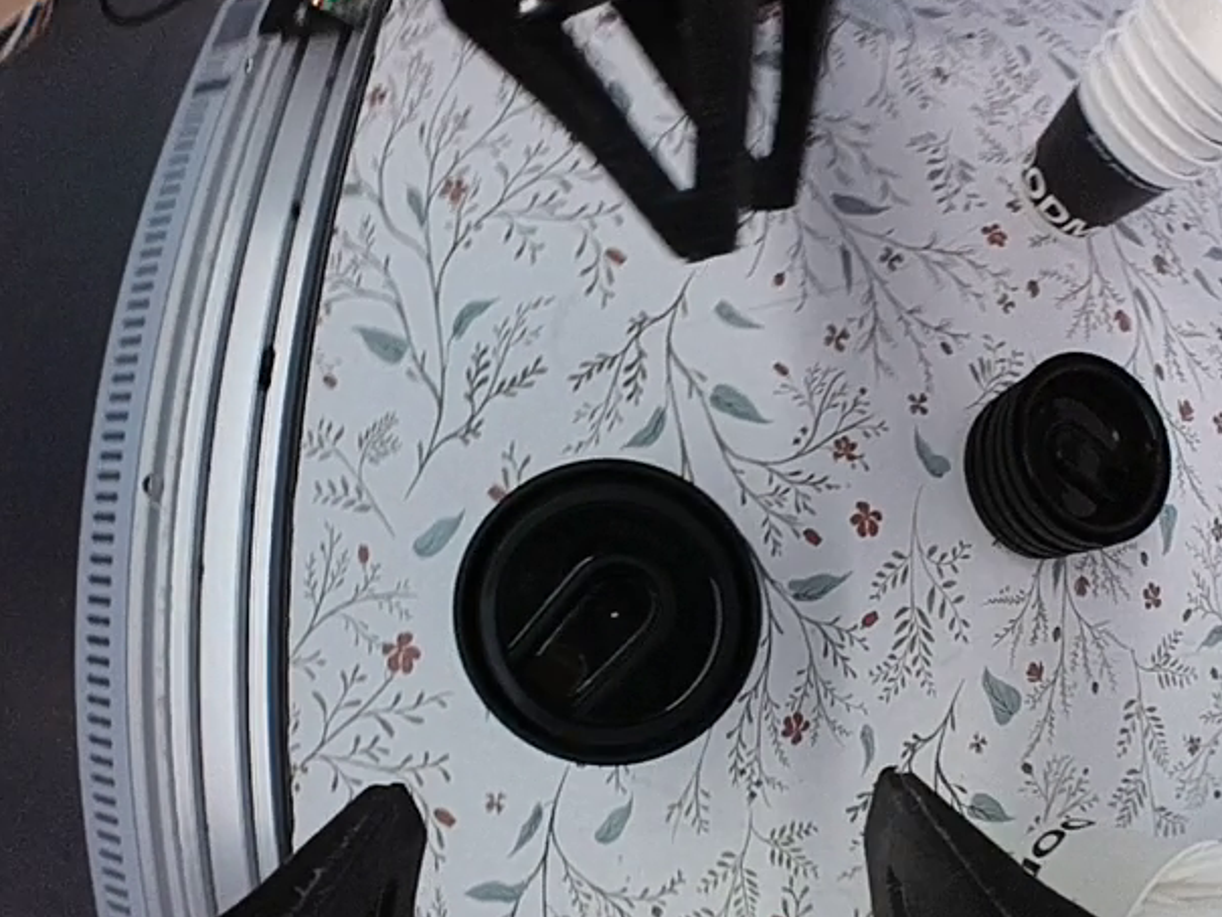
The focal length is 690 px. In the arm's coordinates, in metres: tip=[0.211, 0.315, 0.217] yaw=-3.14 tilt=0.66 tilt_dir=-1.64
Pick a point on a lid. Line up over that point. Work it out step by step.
Lid: at (607, 584)
Spot straight below the gripper: (620, 730)
Error right in the image ≈ -0.002 m
Error up in the image ≈ 0.040 m
Image right, in the arm's axes = (cos(yaw), sin(yaw)) = (cos(-3.14), sin(-3.14)) = (-1.000, -0.002)
Image up, in the arm's axes = (-sin(yaw), cos(yaw)) = (0.002, -1.000)
Move = error right × image right + error up × image up = -0.002 × (-1.000, -0.002) + 0.040 × (0.002, -1.000) = (0.002, -0.040) m
New position = tip + move = (0.211, 0.315) + (0.002, -0.040) = (0.213, 0.275) m
Length of the move = √(0.002² + (-0.040)²) = 0.040 m
Lined up before the move (within 0.02 m)? 0.040 ≥ 0.02, so no
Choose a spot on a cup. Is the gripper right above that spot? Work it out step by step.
Cup: at (1069, 452)
Spot straight below the gripper: (620, 730)
Error right in the image ≈ 0.209 m
Error up in the image ≈ 0.092 m
Image right, in the arm's axes = (cos(yaw), sin(yaw)) = (cos(-3.14), sin(-3.14)) = (-1.000, -0.002)
Image up, in the arm's axes = (-sin(yaw), cos(yaw)) = (0.002, -1.000)
Move = error right × image right + error up × image up = 0.209 × (-1.000, -0.002) + 0.092 × (0.002, -1.000) = (-0.209, -0.092) m
New position = tip + move = (0.211, 0.315) + (-0.209, -0.092) = (0.002, 0.223) m
Length of the move = √((-0.209)² + (-0.092)²) = 0.228 m
Lined up (within 0.02 m)? 0.228 ≥ 0.02, so no
